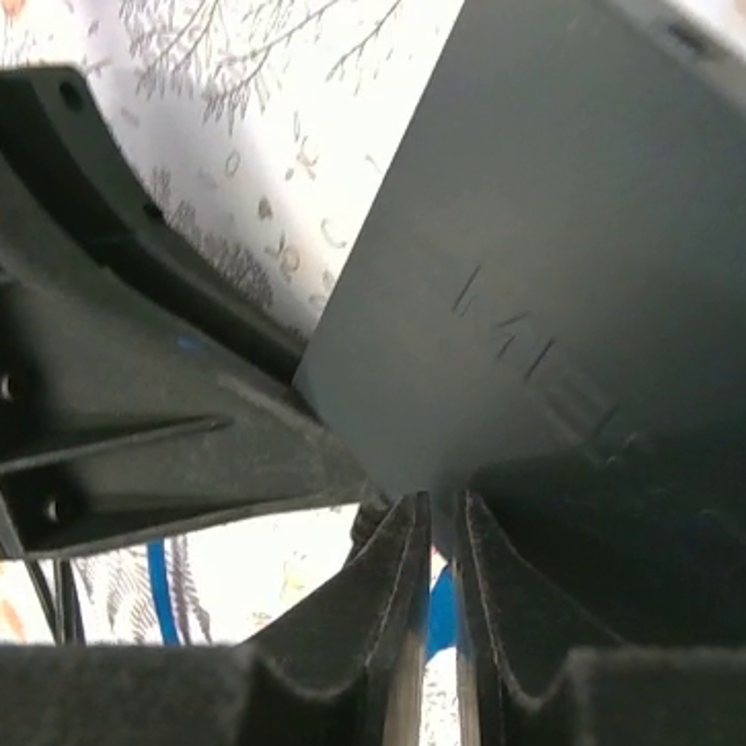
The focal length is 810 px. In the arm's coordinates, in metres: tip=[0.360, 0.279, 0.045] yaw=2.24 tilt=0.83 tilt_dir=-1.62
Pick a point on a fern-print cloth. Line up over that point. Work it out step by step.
Fern-print cloth: at (253, 44)
Spot straight below the gripper: (452, 505)
Gap right in the image ≈ -0.079 m
Gap up in the image ≈ 0.083 m
Image right, in the arm's axes = (cos(yaw), sin(yaw)) = (cos(2.24), sin(2.24)) = (-0.620, 0.784)
Image up, in the arm's axes = (-sin(yaw), cos(yaw)) = (-0.784, -0.620)
Move = gap right × image right + gap up × image up = -0.079 × (-0.620, 0.784) + 0.083 × (-0.784, -0.620) = (-0.016, -0.113) m
Target = tip + move = (0.360, 0.279) + (-0.016, -0.113) = (0.344, 0.166) m
Length of the move = √((-0.016)² + (-0.113)²) = 0.114 m
Already lined up (within 0.02 m)? 0.114 ≥ 0.02, so no
